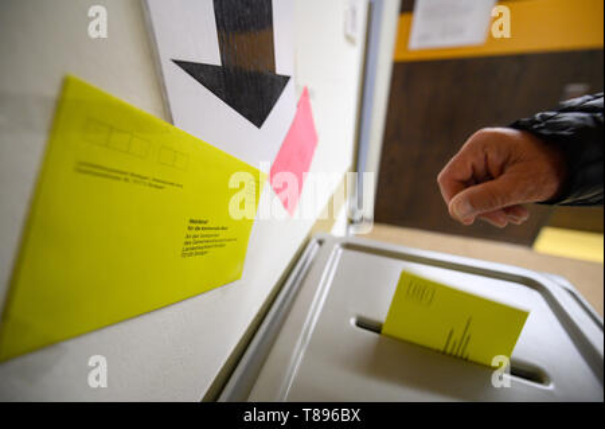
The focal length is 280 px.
1. If you stretched a string from the red paper seen at [295, 155] straight to the yellow ballot slip seen at [452, 320], how long would it be (centimetres)?
About 28.4 centimetres.
2. The yellow ballot slip seen at [452, 320] is less than 40 centimetres from camera, true? True or false?
True.
3. Estimate how far from the lens the red paper seen at [295, 155] is. [centimetres]
About 39.0 centimetres.
4. Which of these two is further from the camera: the surface at [145, 86], the ballot box slot seen at [515, 365]?
The ballot box slot seen at [515, 365].
5. How much further away from here is the surface at [475, 303] than the surface at [30, 24] (centimetres)?
About 16.0 centimetres.
6. Distance, the ballot box slot seen at [515, 365] to the surface at [475, 303] (centimetres)?
About 10.3 centimetres.
